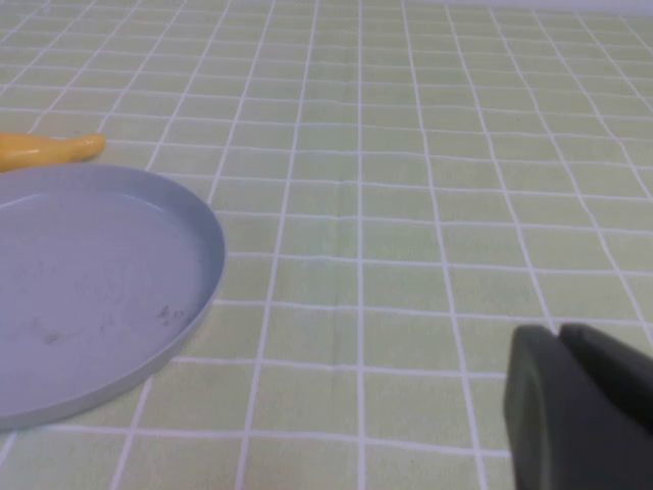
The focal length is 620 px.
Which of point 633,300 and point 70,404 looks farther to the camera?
point 633,300

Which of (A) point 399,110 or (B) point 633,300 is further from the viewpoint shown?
(A) point 399,110

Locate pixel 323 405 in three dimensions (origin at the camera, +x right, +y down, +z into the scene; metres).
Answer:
(0.000, 0.069, 0.289)

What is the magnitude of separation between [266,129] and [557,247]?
0.25 metres

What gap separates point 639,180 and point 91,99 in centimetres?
45.3

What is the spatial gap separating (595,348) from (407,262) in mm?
274

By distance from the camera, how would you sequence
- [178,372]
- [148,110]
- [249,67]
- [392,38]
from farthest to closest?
[392,38] → [249,67] → [148,110] → [178,372]

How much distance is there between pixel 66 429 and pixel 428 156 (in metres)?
0.33

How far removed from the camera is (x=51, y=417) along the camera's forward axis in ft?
0.89

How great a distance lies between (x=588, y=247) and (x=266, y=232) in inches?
8.07

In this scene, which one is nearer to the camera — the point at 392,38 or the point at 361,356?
the point at 361,356

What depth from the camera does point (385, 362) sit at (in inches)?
12.25

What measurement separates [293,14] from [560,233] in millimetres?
492

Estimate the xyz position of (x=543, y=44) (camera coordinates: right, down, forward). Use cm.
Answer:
(24.7, -24.2, 70.5)

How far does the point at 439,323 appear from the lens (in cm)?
33.6

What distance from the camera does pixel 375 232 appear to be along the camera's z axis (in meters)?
0.40

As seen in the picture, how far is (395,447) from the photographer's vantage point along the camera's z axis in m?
0.27

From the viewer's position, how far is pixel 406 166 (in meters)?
0.47

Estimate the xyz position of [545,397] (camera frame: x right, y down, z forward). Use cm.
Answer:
(3.2, 2.0, 9.0)

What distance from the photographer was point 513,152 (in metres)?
0.49

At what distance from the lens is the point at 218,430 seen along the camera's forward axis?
276 millimetres

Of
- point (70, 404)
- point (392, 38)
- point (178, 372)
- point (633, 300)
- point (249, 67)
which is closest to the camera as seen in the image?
point (70, 404)

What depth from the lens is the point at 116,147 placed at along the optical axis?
479 mm
